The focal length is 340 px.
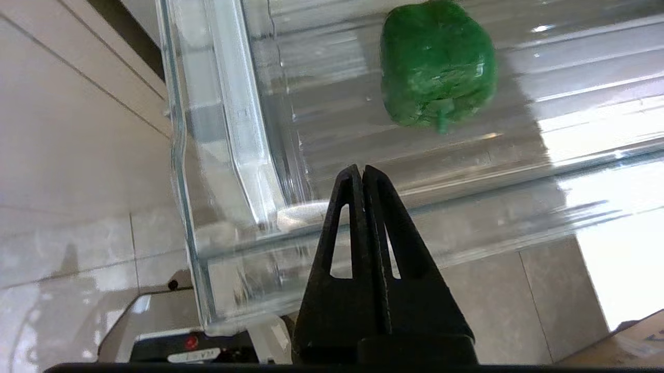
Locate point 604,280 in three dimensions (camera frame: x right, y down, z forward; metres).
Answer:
(0.819, 0.284, 0.992)

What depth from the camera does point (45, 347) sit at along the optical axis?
1.046 m

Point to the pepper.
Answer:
(438,62)

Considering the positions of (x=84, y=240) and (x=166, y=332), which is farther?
(x=84, y=240)

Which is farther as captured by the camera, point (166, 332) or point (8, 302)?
point (8, 302)

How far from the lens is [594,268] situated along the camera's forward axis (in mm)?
996

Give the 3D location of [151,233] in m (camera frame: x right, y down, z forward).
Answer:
(-0.579, 0.152, 1.054)

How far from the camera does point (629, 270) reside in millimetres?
991

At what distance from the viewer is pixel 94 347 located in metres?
1.029

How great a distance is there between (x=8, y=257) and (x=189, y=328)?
2.679 feet

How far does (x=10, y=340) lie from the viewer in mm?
1060

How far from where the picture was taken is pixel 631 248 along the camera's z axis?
0.998m

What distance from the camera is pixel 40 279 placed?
107.2 centimetres

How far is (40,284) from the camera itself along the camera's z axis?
3.512 ft

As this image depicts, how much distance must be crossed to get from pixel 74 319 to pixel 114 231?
305mm

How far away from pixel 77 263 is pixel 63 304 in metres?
0.136

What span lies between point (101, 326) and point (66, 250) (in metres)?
0.274
